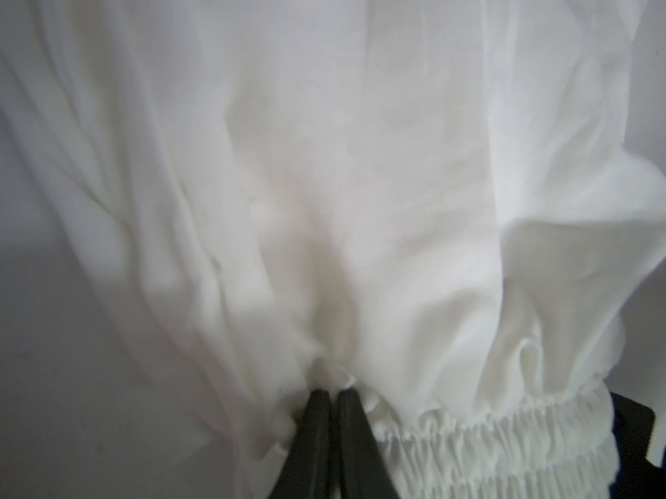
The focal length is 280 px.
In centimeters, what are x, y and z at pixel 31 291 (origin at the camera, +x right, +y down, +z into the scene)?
(-7.3, 0.9, 6.9)

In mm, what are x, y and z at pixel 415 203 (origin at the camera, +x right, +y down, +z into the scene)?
(26, -14, 87)

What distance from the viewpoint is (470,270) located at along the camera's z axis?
3.71 inches

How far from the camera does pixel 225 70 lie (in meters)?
0.07

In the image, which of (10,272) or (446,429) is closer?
(10,272)

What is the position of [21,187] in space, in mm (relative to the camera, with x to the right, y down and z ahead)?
(-73, -14, 66)

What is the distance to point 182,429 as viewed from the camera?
8.4 cm

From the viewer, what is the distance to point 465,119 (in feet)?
0.29

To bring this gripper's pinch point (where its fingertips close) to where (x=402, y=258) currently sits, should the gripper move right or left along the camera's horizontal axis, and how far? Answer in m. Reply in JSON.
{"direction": "right", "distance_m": 0.021}

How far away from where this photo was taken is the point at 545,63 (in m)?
0.10

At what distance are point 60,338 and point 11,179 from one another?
0.04 metres

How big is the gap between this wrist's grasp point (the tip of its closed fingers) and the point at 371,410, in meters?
0.01

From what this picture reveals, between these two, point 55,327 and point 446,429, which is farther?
point 446,429

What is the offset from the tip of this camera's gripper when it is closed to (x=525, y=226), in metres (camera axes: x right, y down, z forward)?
(0.073, -0.057, 0.010)

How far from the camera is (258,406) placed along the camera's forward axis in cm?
8.0

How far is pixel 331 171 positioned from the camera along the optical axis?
3.19 inches

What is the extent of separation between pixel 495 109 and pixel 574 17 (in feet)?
0.18

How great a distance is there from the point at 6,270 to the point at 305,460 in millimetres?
81

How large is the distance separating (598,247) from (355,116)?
0.11 m

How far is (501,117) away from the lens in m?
0.10

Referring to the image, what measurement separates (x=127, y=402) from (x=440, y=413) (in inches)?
3.77

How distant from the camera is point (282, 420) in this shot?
0.08 meters
